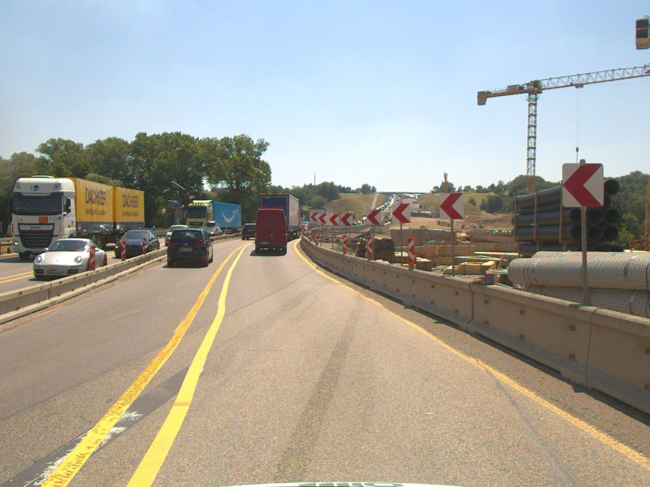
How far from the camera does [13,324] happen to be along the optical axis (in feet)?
37.6

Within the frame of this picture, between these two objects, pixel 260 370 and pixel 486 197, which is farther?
pixel 486 197

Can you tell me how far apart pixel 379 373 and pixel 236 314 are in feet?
19.9

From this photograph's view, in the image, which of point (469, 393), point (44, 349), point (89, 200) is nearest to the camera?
point (469, 393)

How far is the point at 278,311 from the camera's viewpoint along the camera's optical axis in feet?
43.9

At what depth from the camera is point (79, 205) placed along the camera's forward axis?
34.6 m

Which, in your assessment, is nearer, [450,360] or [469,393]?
[469,393]

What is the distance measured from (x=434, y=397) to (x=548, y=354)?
86.5 inches

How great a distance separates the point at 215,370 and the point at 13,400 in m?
2.22

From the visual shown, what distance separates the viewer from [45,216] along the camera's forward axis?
1260 inches

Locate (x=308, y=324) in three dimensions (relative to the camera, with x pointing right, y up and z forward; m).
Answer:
(-0.29, -1.36, 11.49)

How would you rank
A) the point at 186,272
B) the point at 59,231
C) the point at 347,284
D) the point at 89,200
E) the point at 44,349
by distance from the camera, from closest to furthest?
1. the point at 44,349
2. the point at 347,284
3. the point at 186,272
4. the point at 59,231
5. the point at 89,200

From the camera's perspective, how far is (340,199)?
32.5m

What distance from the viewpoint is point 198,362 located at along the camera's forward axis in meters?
8.04

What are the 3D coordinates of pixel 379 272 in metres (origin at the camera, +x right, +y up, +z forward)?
(1.56, -0.80, 18.75)

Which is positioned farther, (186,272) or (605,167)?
(186,272)

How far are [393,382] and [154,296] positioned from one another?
1101 cm

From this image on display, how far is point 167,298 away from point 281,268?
12.7 m

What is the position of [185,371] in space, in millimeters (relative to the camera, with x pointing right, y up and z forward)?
(-1609, -1408, 7559)

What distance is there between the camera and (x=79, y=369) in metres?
7.74

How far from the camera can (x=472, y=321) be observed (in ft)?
35.9

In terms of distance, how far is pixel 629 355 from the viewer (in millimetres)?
6424

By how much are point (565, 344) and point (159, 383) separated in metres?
4.58
